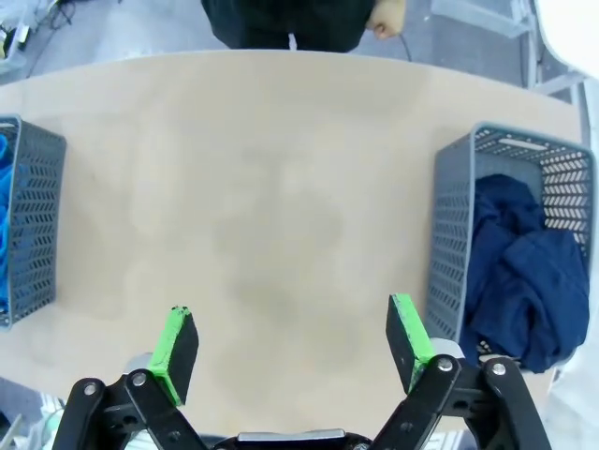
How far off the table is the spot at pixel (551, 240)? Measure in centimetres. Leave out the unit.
15.2
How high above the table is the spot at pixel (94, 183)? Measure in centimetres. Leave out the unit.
0.0
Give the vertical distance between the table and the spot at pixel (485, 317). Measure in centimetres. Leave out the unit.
13.5
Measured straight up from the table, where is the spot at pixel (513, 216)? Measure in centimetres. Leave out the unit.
5.8
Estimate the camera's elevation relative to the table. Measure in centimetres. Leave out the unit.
45.9
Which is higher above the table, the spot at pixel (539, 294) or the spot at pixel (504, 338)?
spot at pixel (539, 294)
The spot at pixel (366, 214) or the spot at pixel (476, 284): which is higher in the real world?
spot at pixel (476, 284)
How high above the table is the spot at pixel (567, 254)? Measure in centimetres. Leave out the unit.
17.2
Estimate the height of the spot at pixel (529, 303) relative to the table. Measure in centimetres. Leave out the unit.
17.3
